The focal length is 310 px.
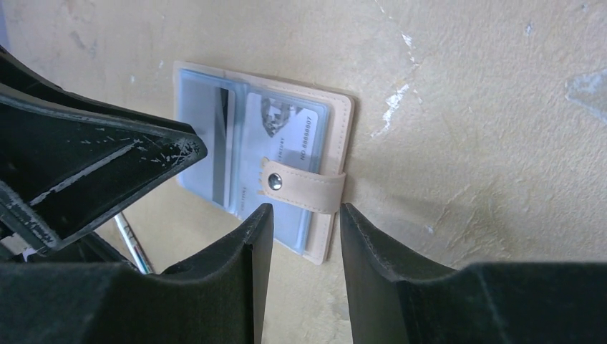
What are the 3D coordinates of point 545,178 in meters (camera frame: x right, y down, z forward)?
(0.092, 0.000, 0.119)

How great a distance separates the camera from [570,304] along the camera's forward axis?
31 millimetres

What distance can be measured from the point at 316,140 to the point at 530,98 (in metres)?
0.10

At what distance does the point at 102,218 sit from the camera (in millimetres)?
150

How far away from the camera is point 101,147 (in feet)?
0.48

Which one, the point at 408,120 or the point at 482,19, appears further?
the point at 408,120

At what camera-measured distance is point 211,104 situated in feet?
0.73

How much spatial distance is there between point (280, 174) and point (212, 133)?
0.09 metres

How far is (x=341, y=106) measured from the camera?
16.5cm

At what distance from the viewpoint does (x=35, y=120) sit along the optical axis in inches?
5.23

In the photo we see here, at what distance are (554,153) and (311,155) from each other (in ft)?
0.36

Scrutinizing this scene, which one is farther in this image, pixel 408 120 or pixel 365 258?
pixel 408 120

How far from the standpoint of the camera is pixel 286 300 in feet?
0.74

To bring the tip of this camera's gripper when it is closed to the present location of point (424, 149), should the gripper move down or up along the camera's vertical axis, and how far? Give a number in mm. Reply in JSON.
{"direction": "up", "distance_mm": 28}

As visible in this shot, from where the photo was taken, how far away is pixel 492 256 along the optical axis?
137 mm

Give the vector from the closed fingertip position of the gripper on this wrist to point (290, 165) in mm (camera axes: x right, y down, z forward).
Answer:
(-9, -22, 37)

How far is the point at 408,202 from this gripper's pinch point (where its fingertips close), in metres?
0.05

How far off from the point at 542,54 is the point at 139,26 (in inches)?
11.47

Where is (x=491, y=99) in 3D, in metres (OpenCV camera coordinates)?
(0.074, -0.031, 0.125)

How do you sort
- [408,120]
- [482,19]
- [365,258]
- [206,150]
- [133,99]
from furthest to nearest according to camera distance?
[133,99]
[206,150]
[408,120]
[482,19]
[365,258]

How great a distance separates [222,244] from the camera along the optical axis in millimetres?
94

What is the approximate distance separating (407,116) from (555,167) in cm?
6.1

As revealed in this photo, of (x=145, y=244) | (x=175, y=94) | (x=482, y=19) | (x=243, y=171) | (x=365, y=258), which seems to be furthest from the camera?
(x=145, y=244)

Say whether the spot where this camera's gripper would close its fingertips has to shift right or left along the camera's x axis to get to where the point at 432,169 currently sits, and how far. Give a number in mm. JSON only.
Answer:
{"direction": "right", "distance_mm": 59}

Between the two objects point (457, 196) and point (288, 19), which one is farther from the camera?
point (288, 19)

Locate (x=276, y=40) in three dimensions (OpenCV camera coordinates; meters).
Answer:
(-0.019, -0.081, 0.183)

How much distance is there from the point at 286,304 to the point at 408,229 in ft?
0.39
